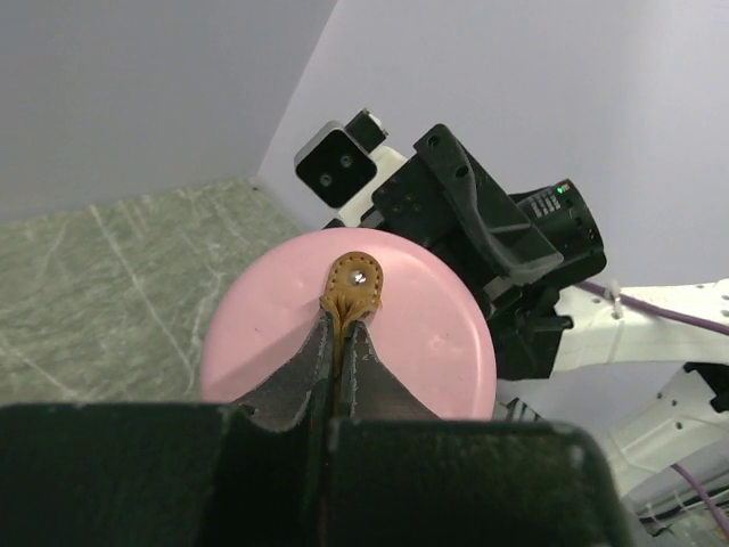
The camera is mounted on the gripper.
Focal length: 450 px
Q1. What is the distance between the camera and the surface at <178, 280>, in centimetres? Use a full sentence.
A1. The estimated depth of the surface at <178, 280> from the camera is 63.3 centimetres.

Q2. Is the surface at <450, 326> less than 7.2 centimetres from the camera? Write 1 for yes and 0 for no.
A2. 0

Q3. If I drew a straight line from the surface at <177, 83> to the surface at <186, 495>, how long would it be, in centimetres? Reply in plain English.
A3. Straight-line distance, the surface at <177, 83> to the surface at <186, 495>: 71.2 centimetres.

Q4. dist the surface at <450, 326> to the surface at <178, 280>, in centimetres? Use a full sentence.
A4. The segment joining the surface at <450, 326> and the surface at <178, 280> has a length of 55.8 centimetres.

Q5. How far back from the lens is the surface at <177, 83>, in centimetres? Use a full sentence.
A5. The surface at <177, 83> sits 63.0 centimetres from the camera.

